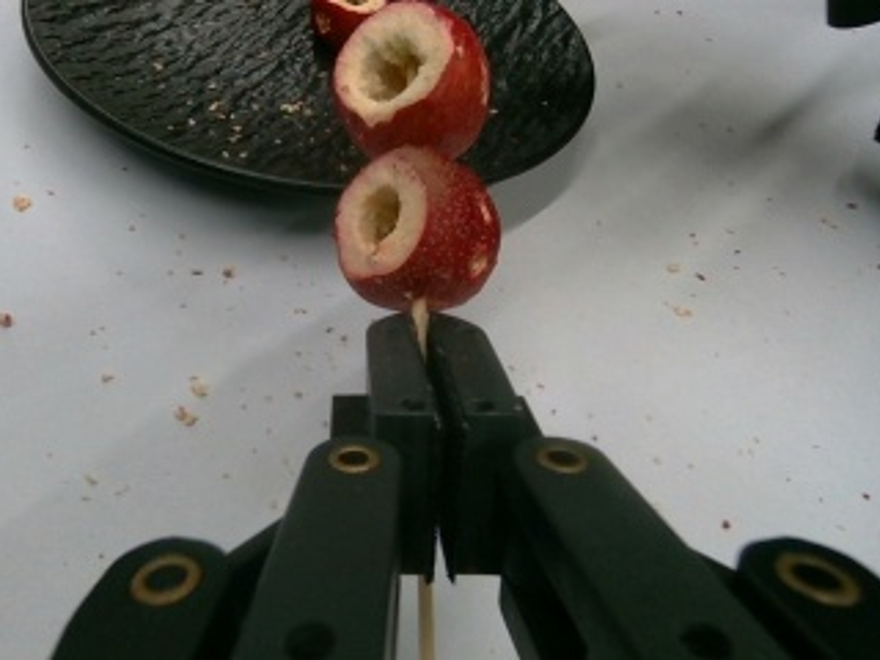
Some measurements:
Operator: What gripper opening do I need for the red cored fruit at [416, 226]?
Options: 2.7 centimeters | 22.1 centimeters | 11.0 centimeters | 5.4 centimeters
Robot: 2.7 centimeters
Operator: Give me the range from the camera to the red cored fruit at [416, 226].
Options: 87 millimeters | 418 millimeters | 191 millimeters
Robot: 87 millimeters
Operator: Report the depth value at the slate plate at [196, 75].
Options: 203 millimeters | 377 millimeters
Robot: 203 millimeters
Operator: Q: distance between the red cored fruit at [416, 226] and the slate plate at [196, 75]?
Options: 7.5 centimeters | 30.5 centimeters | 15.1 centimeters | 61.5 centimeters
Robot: 15.1 centimeters
